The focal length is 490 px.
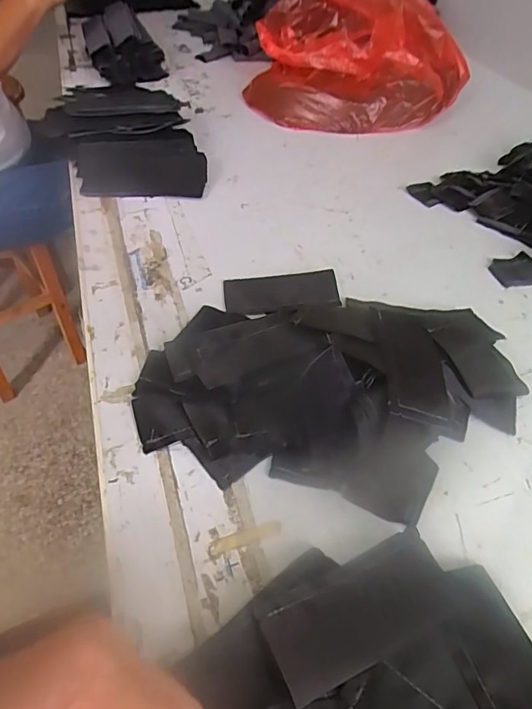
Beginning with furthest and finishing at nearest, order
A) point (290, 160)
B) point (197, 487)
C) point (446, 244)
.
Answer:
point (290, 160) > point (446, 244) > point (197, 487)

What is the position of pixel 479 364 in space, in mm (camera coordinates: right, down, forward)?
(181, 8, 409)

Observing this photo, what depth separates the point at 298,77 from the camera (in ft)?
2.61

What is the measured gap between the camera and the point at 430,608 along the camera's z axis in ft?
0.95

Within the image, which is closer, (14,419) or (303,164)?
(303,164)

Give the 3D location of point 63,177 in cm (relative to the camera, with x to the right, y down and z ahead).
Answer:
(-39.2, -34.3, 94.4)

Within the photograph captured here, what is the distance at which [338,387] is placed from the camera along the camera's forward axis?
340 mm

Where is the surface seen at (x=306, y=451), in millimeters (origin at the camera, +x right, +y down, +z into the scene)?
(29, 70, 356)

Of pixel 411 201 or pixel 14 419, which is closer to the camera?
pixel 411 201

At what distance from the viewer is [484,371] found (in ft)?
1.34

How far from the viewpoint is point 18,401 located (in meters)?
1.35

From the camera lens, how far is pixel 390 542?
31.9cm

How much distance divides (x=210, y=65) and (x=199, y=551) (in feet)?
3.22

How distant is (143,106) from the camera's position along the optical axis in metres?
0.69

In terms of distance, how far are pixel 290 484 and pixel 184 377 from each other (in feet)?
0.40

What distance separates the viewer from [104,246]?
1.850ft

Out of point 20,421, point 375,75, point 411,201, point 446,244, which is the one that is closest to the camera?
point 446,244

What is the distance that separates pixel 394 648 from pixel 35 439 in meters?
1.21

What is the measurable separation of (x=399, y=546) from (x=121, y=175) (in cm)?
61.0

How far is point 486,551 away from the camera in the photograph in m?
0.34

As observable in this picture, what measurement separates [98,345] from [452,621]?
0.35 metres

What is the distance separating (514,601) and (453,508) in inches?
2.58

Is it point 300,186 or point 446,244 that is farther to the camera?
point 300,186
